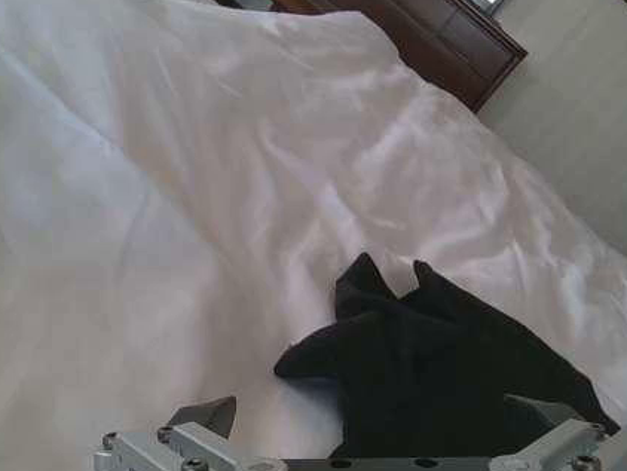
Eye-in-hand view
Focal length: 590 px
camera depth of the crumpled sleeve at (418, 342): 34.1 cm
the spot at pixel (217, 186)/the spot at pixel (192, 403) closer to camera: The spot at pixel (192, 403)
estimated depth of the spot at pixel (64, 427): 18.8 cm
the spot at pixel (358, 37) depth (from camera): 120.5 cm
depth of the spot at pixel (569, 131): 329.4 cm
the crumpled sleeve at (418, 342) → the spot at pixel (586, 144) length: 336.1 cm
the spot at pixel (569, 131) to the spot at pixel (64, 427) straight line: 352.4 cm
